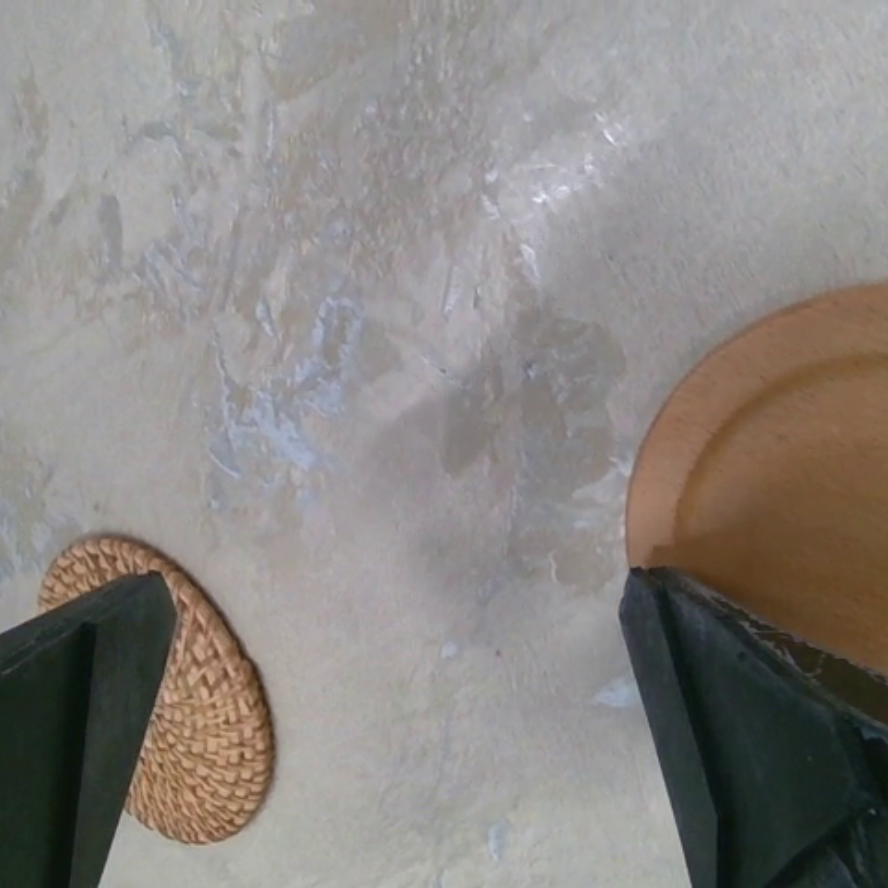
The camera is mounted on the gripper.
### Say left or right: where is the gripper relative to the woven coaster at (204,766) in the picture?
right

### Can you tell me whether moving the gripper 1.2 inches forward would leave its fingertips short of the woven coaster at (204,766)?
no

